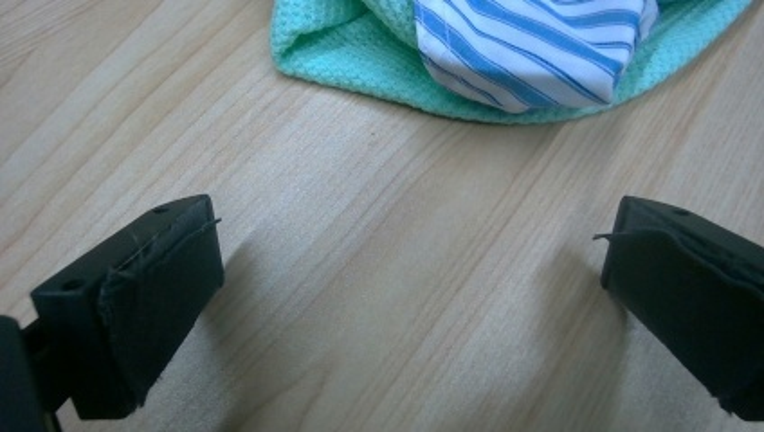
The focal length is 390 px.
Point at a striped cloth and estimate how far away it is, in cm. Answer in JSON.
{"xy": [527, 54], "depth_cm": 9.3}
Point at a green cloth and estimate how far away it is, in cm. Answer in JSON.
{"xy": [343, 40], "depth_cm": 12.1}
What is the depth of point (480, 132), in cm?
11.2
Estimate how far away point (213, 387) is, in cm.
8.6
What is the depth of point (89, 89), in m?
0.12
